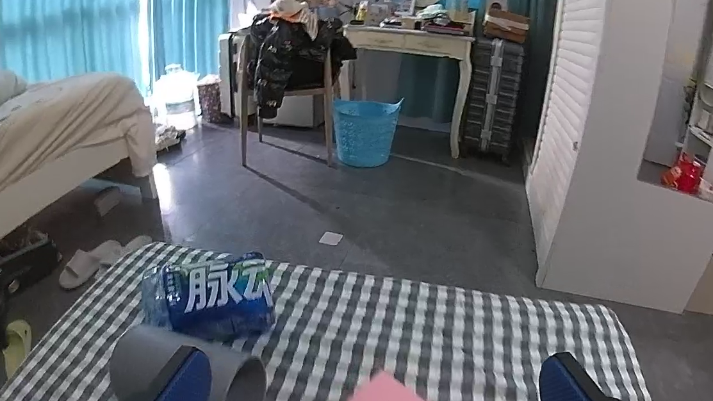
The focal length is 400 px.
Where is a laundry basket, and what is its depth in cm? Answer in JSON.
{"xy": [364, 126], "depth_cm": 188.4}
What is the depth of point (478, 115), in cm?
209.8
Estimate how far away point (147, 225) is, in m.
1.415
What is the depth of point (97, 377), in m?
0.263
